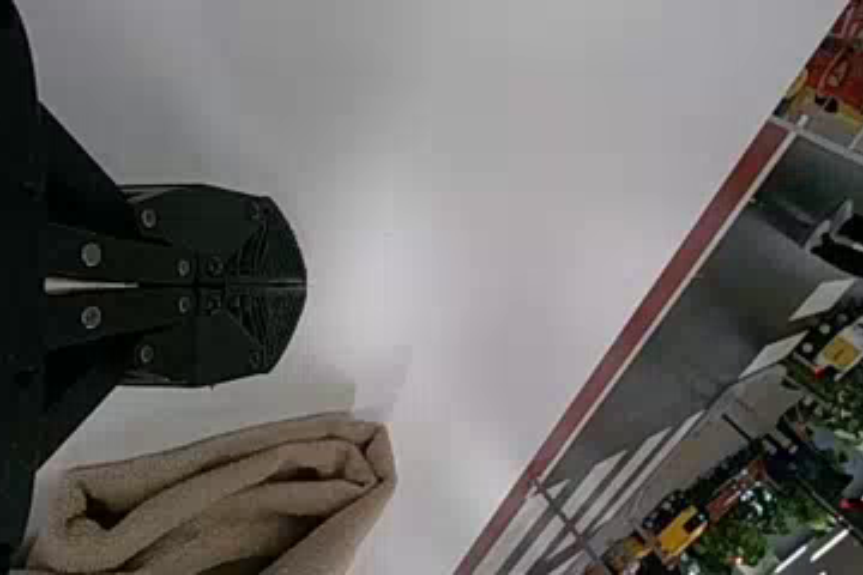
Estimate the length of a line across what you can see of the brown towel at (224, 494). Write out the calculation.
Actual size ≈ 17.6 cm
Edge pixels: (58, 494), (389, 494)
Size in the image = 389 - 58 = 331 px
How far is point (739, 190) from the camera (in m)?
2.735
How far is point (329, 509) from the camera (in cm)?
33.0
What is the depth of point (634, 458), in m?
5.299
